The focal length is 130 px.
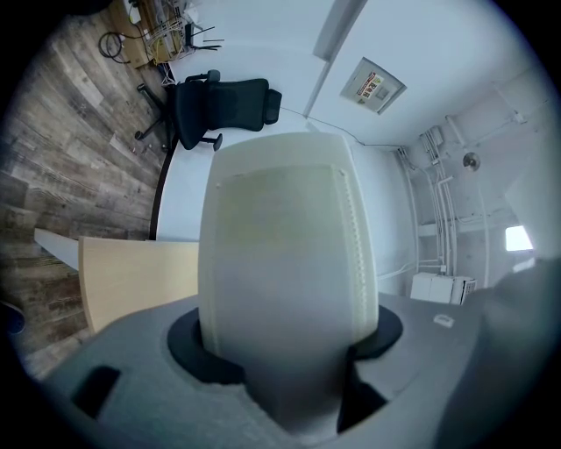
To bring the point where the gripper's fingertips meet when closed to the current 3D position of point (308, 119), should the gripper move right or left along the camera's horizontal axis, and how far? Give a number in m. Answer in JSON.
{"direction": "right", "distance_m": 0.276}

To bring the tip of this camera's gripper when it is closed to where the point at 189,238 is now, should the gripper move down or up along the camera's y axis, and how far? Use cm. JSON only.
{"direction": "down", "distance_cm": 8.9}

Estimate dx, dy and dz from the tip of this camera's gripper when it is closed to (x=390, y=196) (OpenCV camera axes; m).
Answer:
(1.489, -0.418, 1.450)

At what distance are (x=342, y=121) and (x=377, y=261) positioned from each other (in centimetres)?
175.6

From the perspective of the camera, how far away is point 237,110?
103.6 centimetres

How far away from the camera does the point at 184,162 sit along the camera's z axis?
1072 mm

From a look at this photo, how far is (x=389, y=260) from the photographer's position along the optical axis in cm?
140.3

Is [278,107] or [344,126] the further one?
[344,126]

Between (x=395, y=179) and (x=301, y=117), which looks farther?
(x=395, y=179)

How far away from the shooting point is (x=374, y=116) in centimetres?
114.5

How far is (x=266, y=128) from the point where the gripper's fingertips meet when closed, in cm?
168.7

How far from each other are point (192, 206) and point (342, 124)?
1.91 metres

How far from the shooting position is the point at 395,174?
1664 mm

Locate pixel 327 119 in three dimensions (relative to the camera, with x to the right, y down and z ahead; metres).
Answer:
(0.515, -1.235, 1.310)

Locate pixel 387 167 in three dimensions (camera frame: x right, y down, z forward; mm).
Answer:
(1597, -846, 1652)

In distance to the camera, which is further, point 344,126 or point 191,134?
point 344,126

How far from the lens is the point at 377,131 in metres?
1.37

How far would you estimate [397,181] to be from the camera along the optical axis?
1646mm

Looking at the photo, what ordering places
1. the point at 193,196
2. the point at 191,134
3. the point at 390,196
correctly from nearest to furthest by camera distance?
the point at 191,134 < the point at 193,196 < the point at 390,196

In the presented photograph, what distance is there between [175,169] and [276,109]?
121.4cm

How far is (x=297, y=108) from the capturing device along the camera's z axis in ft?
3.98

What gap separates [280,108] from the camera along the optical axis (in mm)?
1217

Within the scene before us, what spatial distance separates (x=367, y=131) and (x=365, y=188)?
0.80 meters

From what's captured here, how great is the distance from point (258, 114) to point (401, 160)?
2.22m

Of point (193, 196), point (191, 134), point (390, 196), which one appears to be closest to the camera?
point (191, 134)

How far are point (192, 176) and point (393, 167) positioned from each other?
8.928ft

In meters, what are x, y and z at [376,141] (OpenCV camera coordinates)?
(1.349, -1.189, 1.529)
